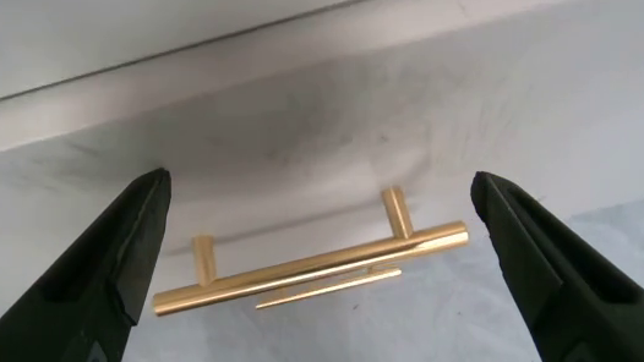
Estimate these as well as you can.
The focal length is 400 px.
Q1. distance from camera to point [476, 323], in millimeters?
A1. 590 millimeters

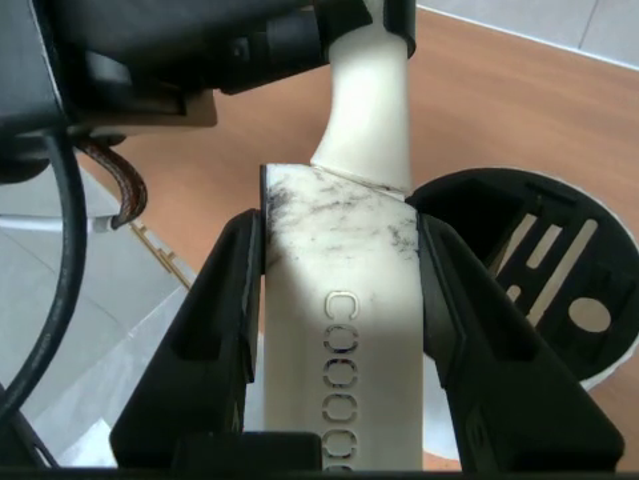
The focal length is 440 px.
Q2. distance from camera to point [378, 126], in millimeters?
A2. 137 millimeters

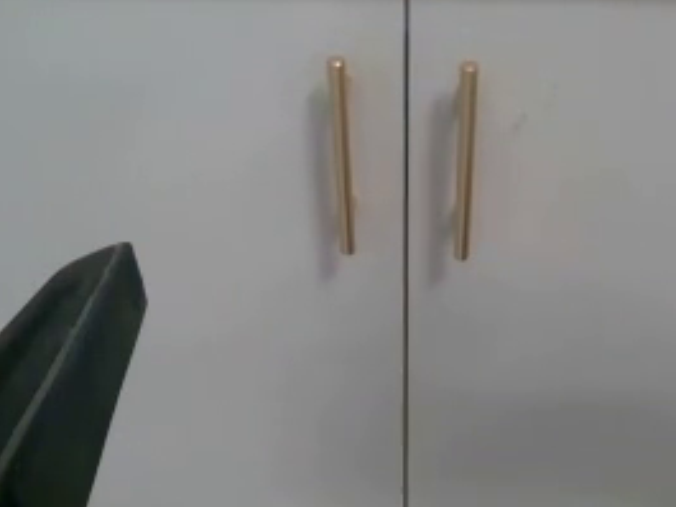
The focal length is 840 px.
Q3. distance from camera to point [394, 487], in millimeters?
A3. 821 millimeters

